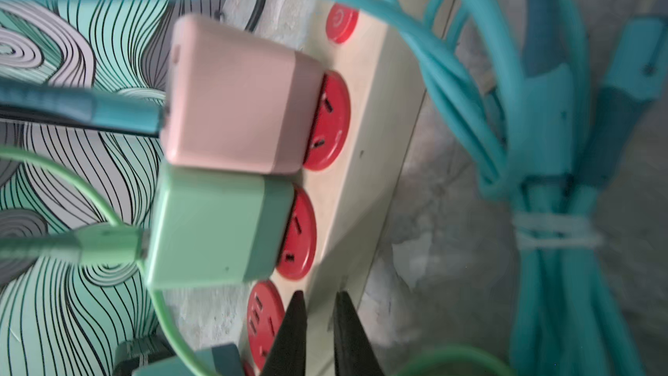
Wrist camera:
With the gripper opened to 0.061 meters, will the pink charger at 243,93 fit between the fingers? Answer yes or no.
yes
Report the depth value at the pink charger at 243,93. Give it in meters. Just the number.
0.082
